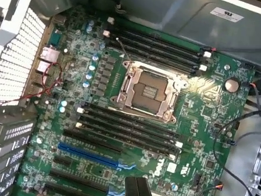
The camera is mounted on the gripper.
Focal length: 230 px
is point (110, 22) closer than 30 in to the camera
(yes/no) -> Yes
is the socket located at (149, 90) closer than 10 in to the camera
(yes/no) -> No
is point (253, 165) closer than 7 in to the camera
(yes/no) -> No
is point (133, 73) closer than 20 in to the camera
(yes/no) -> Yes
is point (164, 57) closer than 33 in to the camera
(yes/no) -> Yes
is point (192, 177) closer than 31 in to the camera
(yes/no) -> Yes
